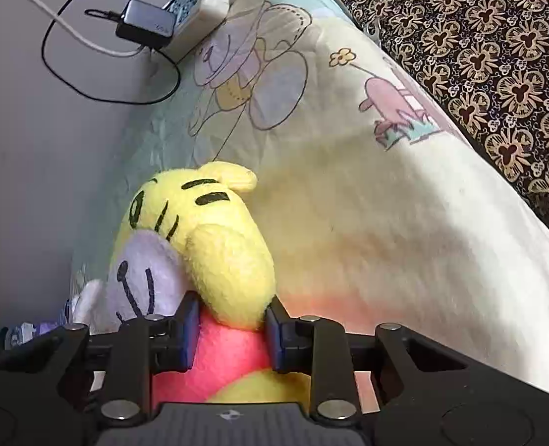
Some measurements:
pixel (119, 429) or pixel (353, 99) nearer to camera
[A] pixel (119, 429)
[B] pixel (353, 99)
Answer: A
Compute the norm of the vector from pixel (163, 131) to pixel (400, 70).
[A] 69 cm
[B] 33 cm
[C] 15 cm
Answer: B
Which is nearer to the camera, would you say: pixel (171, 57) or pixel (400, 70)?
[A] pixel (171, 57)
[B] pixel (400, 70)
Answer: B
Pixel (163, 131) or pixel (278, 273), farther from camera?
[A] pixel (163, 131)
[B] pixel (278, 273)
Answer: A
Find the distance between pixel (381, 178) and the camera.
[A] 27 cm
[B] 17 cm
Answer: B
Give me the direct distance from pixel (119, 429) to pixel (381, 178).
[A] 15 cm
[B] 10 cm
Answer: A
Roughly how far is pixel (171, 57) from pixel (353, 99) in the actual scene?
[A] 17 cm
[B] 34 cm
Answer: B
